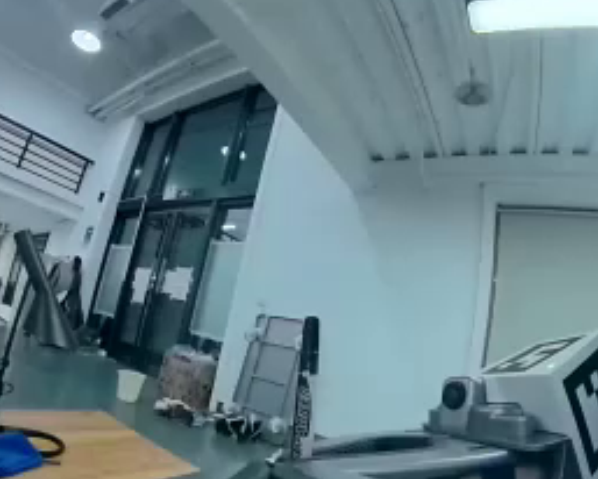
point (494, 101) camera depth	2.22 m.
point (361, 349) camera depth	2.80 m.
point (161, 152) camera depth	4.99 m.
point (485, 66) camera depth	1.95 m.
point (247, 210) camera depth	4.16 m.
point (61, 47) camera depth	4.25 m.
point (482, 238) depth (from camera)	2.72 m.
